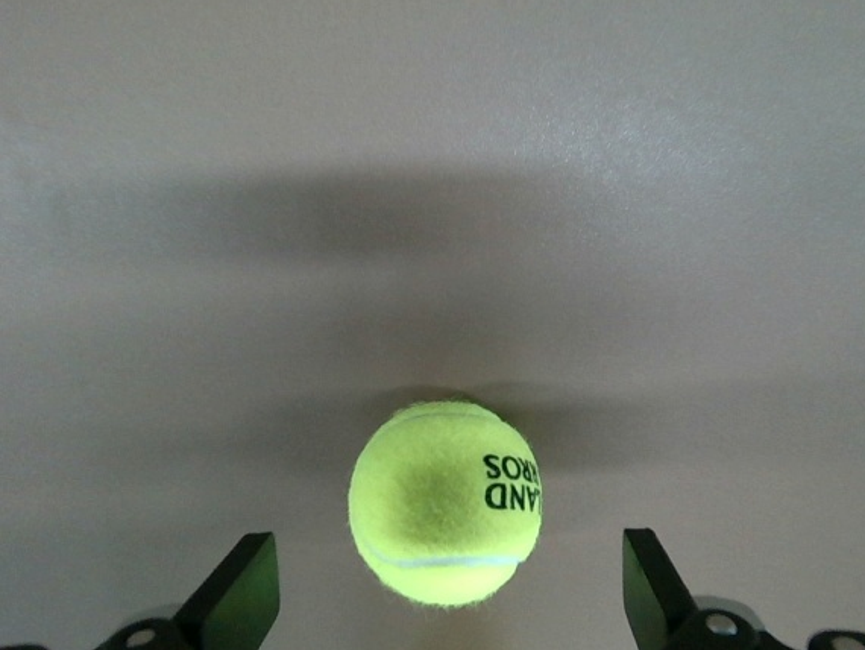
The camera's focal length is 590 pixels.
teleop here, will the tennis ball fit between the pads at 20 cm open?
A: Yes
B: No
A
Depth estimate for the tennis ball, please.
A: 8.0 cm
B: 12.2 cm
C: 18.6 cm
D: 5.3 cm
C
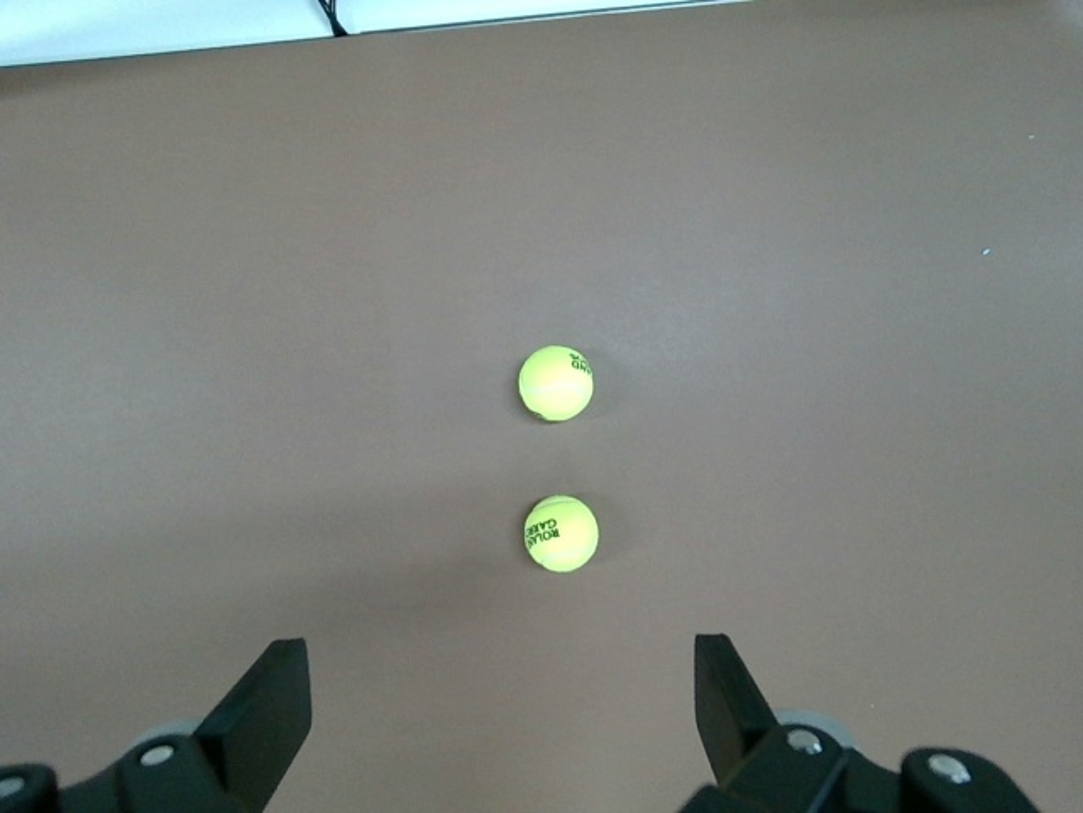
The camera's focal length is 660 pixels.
teleop here, will the lettered ball fit between the pads at 5 cm open?
A: No
B: Yes
A
Depth estimate for the lettered ball, please.
A: 57.3 cm
B: 86.0 cm
A
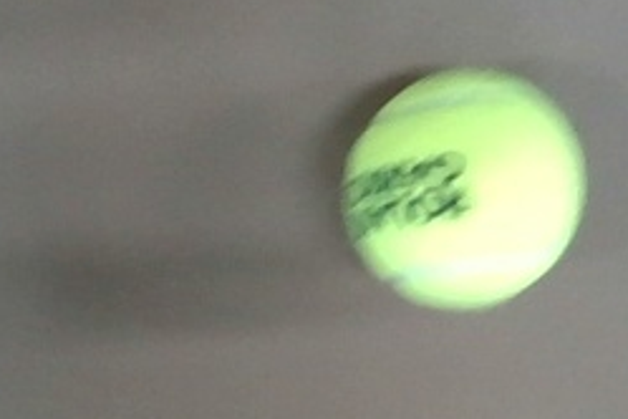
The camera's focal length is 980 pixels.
teleop here, will the loose ball fit between the pads at 10 cm open?
A: Yes
B: No
A
Depth estimate for the loose ball, please.
A: 17.9 cm
B: 26.0 cm
B
